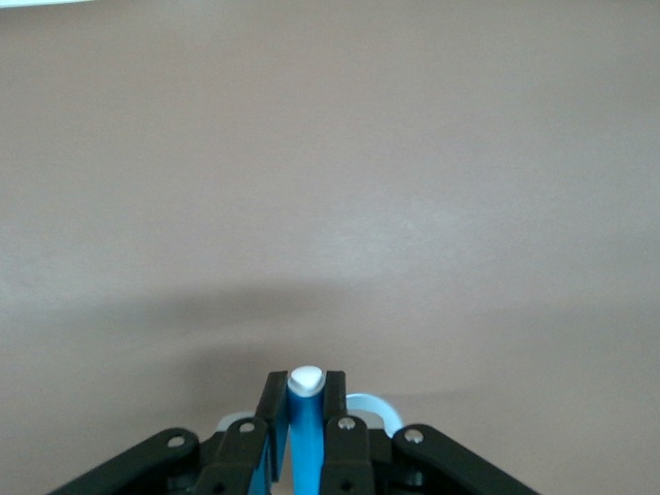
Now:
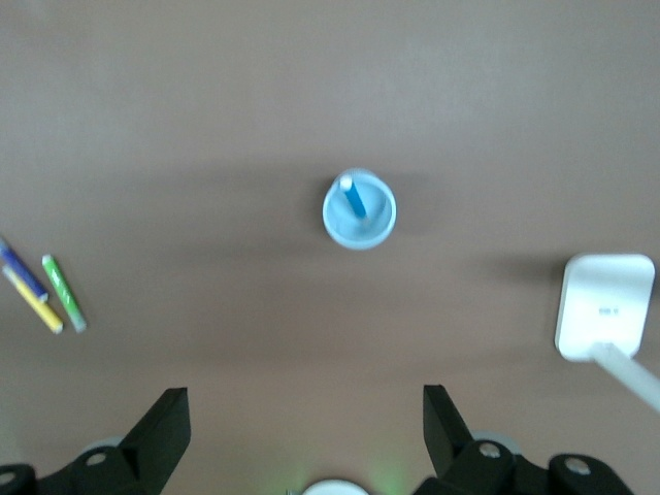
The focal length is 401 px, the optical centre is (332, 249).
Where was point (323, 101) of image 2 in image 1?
[289, 293]
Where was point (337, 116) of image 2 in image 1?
[313, 313]
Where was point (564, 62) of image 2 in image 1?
[631, 221]
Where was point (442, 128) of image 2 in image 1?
[476, 322]
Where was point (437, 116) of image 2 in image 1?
[466, 304]
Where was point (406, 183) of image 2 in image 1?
[431, 411]
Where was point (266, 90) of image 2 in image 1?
[200, 280]
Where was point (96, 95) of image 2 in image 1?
out of view
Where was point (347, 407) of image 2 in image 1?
out of view
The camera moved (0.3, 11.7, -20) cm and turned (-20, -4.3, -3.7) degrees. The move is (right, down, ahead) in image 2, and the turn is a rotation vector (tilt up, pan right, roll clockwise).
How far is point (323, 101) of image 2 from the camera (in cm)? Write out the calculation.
Match in image 1: (289, 293)
Lens distortion: small
Without the rotation = (289, 293) rotated by (20, 4.3, 3.7) degrees = (321, 149)
Shift in y = 149 - 101 = 48 px
Pixels from centre = 149 - 249 = -100 px
Depth = (focal length * move down - pixels from centre * move ahead) / shift = (401 * 11.7 - (-100) * (-20)) / 48 = (4691.7 - 2000) / 48 = 2691.7 / 48 = 56.1 cm
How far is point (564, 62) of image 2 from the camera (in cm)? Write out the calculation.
Match in image 1: (631, 221)
Lens distortion: small
Without the rotation = (631, 221) rotated by (20, 4.3, 3.7) degrees = (716, 88)
Shift in x = 716 - 564 = 152 px
Pixels from centre = 716 - 332 = 384 px
Depth = (focal length * move right - pixels from centre * move ahead) / shift = (401 * 0.3 - 384 * (-20)) / 152 = (120.3 - (-7680)) / 152 = 7800.3 / 152 = 51.3 cm
